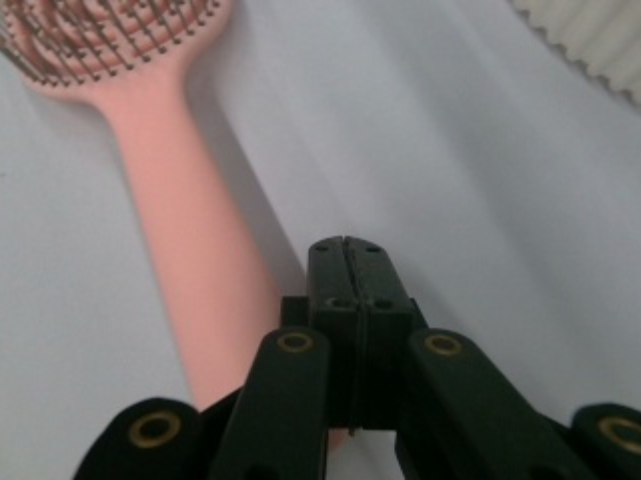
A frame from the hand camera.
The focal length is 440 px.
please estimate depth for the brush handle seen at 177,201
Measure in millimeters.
97 millimeters
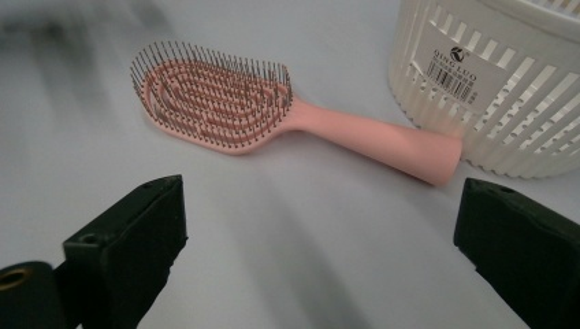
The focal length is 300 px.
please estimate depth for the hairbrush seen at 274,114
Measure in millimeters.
201 millimeters
